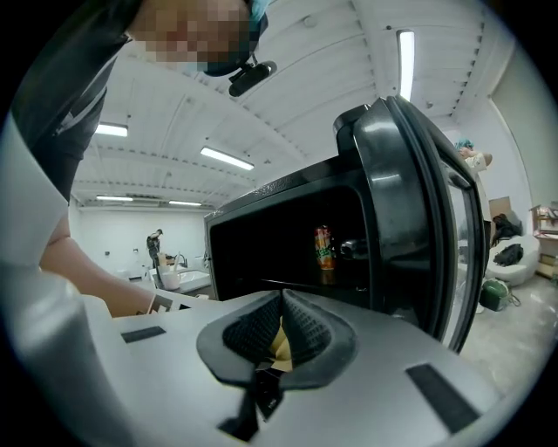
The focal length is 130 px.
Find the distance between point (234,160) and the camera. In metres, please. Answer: 2.404 metres.
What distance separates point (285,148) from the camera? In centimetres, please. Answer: 260.5 centimetres.
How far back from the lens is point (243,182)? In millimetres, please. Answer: 4047 millimetres.
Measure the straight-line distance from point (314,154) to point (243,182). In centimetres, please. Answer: 229.7 centimetres.
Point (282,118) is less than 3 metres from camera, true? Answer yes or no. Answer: Yes.
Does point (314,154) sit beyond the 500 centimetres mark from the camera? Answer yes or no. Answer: No.
